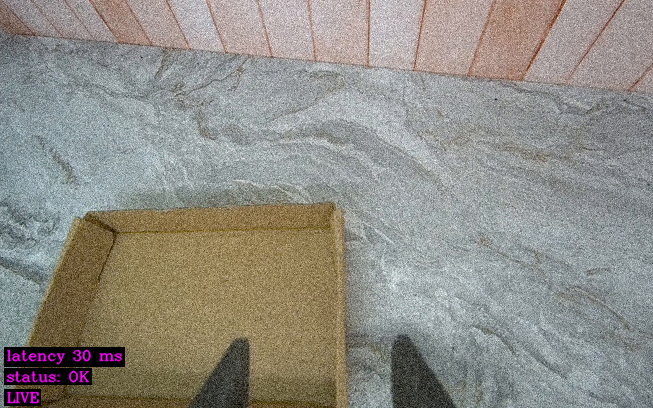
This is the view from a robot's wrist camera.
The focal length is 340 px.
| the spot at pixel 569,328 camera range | 324 mm |
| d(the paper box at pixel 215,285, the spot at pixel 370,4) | 350 mm |
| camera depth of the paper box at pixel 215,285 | 368 mm |
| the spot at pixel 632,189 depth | 362 mm |
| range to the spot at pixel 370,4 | 382 mm |
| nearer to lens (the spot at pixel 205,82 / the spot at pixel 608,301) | the spot at pixel 608,301 |
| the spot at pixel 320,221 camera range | 368 mm |
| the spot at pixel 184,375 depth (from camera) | 342 mm |
